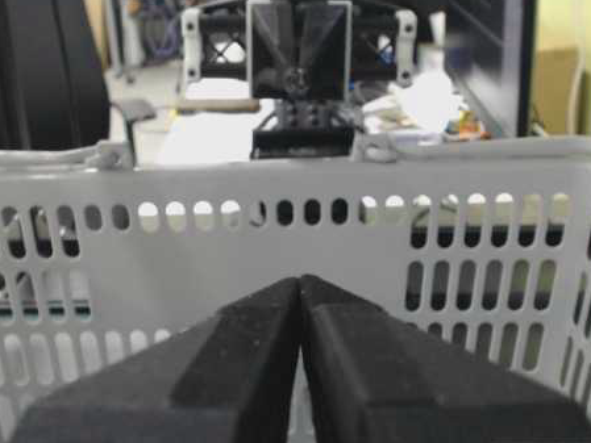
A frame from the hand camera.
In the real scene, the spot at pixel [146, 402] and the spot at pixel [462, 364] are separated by 4 centimetres, point to point.
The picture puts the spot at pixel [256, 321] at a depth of 13 centimetres.
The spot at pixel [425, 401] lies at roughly 9 centimetres from the camera.
